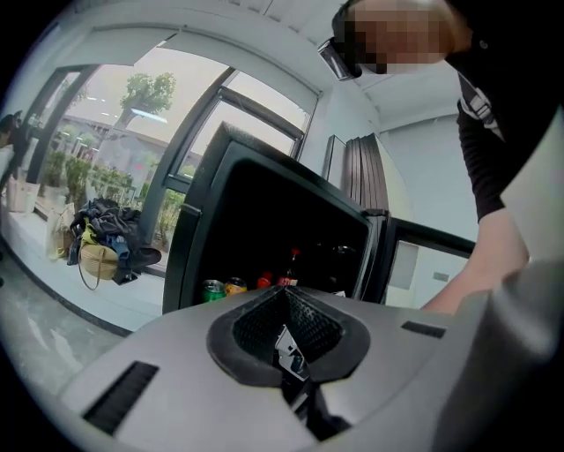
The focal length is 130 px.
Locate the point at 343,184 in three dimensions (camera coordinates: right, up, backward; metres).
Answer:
(0.439, 0.278, -0.898)

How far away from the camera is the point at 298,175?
177mm

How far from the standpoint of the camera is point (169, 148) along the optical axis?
632 millimetres

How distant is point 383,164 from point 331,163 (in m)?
0.358

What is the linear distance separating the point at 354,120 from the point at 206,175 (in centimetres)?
174.9

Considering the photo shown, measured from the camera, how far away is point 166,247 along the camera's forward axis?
28.77 inches

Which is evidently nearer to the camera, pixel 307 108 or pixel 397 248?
pixel 397 248

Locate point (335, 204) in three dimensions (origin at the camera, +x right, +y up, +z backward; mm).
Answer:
(90, 32, -218)

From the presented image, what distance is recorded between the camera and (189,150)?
2.459 ft

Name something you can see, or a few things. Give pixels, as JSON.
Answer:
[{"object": "open black fridge", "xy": [263, 230]}]

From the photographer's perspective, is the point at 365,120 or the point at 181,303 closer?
the point at 181,303

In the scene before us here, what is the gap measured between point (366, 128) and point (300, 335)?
2014mm

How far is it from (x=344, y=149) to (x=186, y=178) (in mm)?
1220

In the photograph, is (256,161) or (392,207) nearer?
(256,161)

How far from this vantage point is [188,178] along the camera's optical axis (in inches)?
29.90

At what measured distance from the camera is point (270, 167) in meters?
0.157

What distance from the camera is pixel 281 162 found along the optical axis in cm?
16.3

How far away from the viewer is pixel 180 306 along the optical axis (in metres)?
0.109
